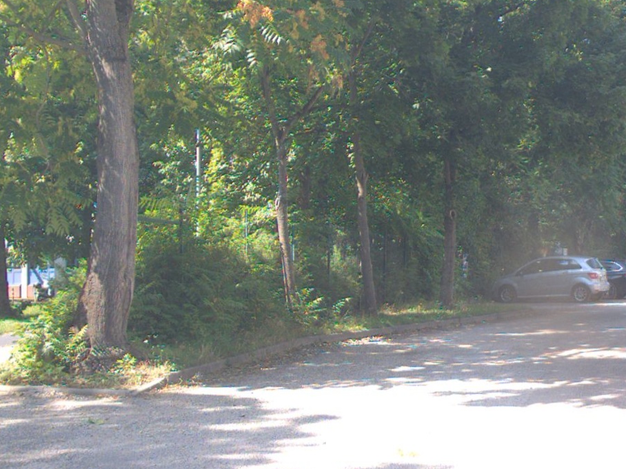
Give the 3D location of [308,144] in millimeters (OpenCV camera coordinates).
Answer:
(-91, -1866, 24567)

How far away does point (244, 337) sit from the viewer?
16.2 meters

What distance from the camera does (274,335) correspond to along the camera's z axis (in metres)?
17.0

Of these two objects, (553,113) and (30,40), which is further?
(553,113)

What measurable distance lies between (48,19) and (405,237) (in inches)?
770

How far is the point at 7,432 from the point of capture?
1015 cm

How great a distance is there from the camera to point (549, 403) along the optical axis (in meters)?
11.2

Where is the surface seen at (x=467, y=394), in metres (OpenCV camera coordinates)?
(1.68, 1.66, 11.97)

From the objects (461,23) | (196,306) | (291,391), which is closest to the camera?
(291,391)

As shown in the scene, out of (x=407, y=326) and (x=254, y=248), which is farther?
(x=407, y=326)

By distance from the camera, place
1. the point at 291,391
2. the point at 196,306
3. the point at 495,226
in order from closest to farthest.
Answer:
1. the point at 291,391
2. the point at 196,306
3. the point at 495,226

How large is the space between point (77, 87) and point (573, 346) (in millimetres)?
8435

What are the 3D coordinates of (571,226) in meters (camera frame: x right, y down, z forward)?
(10.58, -0.31, 44.77)

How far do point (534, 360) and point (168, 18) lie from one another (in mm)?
6874

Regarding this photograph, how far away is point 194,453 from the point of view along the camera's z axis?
8908mm

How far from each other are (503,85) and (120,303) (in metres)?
12.5

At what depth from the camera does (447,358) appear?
632 inches

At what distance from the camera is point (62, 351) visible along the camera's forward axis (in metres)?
12.8

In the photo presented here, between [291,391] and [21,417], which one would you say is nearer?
[21,417]

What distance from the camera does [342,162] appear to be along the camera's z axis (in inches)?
1047

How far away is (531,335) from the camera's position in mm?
19754

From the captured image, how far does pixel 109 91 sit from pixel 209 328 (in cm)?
379

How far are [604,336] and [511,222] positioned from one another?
20091 millimetres
